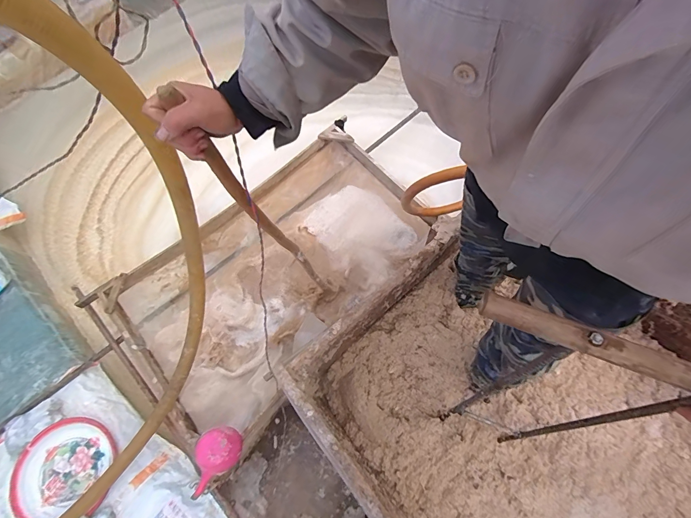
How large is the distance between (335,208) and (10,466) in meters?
1.775

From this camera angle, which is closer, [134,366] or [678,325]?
[678,325]

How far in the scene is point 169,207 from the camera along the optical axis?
82.96 inches

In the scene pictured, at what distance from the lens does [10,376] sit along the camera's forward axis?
1473mm

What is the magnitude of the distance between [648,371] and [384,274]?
1314 millimetres

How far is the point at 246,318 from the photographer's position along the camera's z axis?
1640 mm

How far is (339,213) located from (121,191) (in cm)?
143.1

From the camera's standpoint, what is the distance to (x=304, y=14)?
393mm

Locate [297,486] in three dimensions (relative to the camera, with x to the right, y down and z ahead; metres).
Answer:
(-0.176, 0.836, 1.252)

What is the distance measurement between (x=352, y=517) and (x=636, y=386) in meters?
1.059

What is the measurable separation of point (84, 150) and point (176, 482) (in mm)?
2091

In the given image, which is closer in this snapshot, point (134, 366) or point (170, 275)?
point (134, 366)

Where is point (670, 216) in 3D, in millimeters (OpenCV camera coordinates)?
(201, -27, 211)

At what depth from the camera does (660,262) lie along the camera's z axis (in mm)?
247

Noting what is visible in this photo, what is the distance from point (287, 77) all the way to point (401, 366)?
2.999 feet

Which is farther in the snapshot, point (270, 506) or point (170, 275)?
point (170, 275)

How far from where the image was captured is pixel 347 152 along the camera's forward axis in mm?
1914

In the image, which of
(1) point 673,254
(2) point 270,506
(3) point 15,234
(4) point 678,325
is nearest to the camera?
(1) point 673,254

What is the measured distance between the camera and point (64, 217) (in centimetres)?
210.5

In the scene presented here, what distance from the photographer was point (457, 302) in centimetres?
116.4

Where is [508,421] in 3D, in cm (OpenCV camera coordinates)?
(47.5, 47.3, 99.2)

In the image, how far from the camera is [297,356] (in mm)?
910

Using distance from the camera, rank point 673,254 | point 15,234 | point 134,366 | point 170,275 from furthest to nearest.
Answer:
point 15,234 → point 170,275 → point 134,366 → point 673,254
